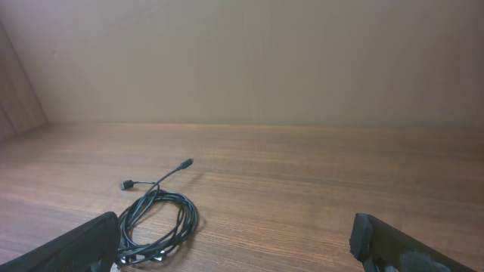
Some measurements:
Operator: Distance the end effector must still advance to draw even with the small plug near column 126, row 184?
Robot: Roughly 304 mm.
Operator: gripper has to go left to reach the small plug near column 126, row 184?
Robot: Yes.
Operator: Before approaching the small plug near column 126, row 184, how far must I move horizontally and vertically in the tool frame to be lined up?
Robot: Left: 213 mm / down: 202 mm.
